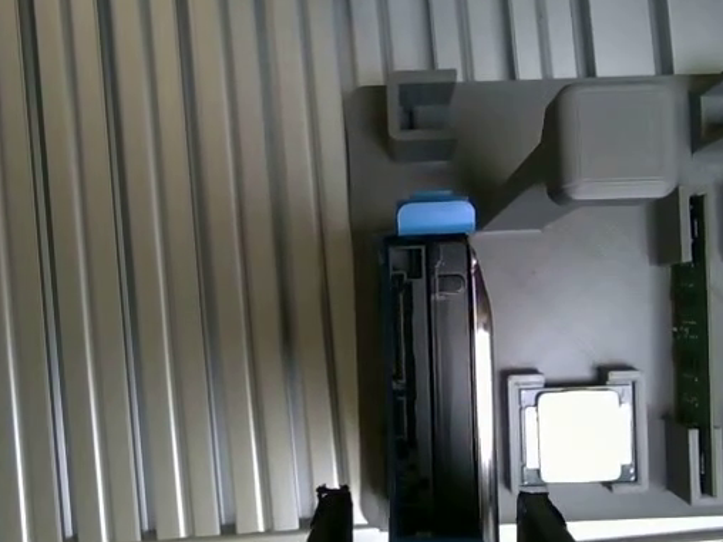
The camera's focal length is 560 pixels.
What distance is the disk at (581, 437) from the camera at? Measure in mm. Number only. 245
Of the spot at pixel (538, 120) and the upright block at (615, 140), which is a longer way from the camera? spot at pixel (538, 120)
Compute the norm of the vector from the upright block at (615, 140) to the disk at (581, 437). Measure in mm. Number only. 164
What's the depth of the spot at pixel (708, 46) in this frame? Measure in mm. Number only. 269
